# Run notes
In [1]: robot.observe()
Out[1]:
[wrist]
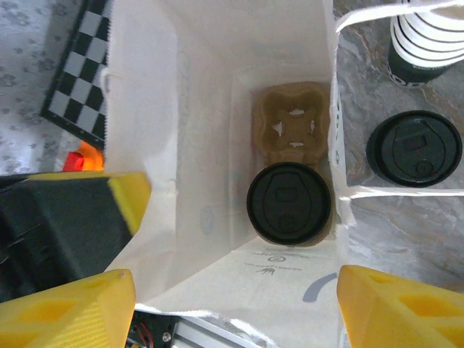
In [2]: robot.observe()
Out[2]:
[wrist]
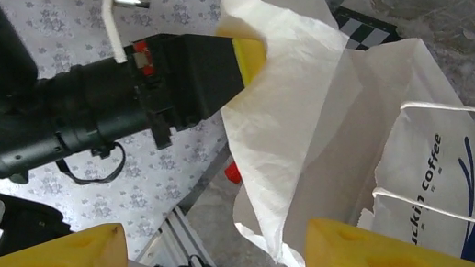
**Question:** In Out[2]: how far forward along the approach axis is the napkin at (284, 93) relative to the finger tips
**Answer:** Roughly 168 mm ahead of the tips.

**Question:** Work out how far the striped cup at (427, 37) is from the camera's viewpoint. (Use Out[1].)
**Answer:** Roughly 242 mm from the viewpoint.

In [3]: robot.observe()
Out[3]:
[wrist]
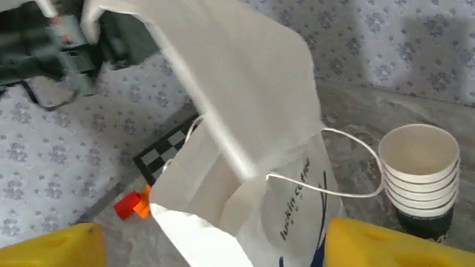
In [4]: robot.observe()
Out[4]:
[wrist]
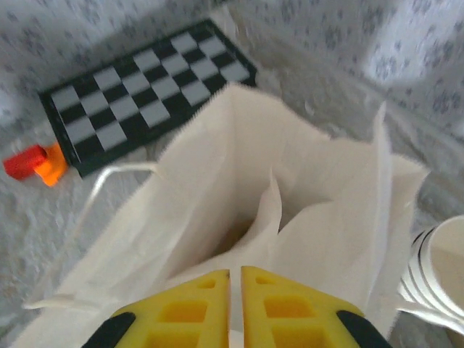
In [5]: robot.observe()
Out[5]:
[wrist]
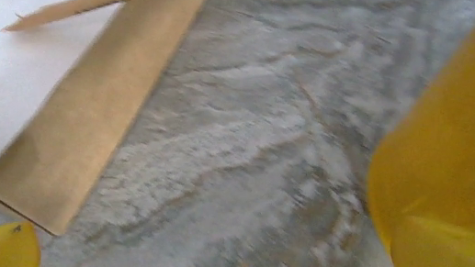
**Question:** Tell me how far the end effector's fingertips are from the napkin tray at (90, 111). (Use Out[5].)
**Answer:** Looks like 71 mm.

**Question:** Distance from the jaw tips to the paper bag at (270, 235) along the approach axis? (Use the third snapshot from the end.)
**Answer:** Approx. 193 mm.

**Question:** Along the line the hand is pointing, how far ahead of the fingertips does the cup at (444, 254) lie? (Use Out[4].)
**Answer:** About 117 mm.

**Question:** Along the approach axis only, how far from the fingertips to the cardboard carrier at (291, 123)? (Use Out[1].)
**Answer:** 321 mm in the pointing direction.

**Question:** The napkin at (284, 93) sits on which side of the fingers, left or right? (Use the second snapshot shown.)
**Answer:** Easy: right.

